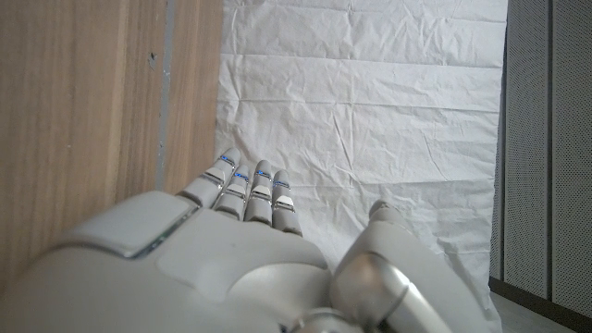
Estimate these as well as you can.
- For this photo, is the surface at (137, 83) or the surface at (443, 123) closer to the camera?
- the surface at (137, 83)
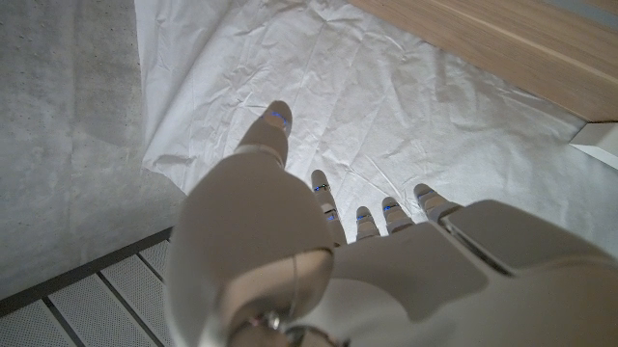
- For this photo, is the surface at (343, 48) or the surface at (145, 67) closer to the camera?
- the surface at (343, 48)
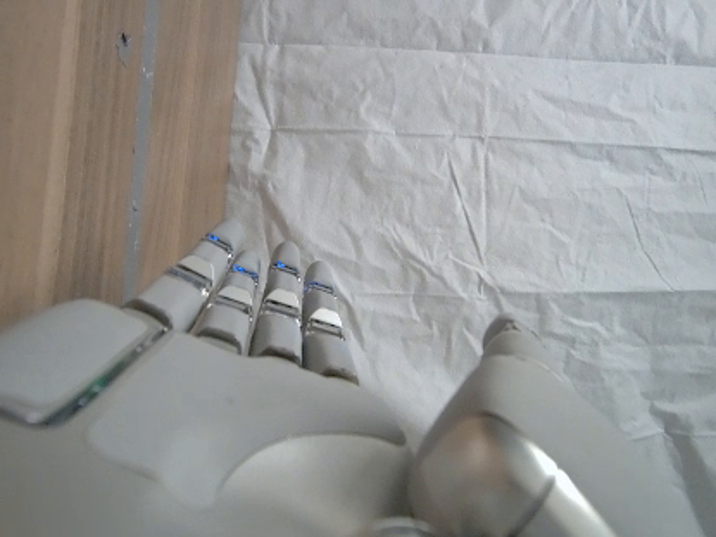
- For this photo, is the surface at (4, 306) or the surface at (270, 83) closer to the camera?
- the surface at (4, 306)
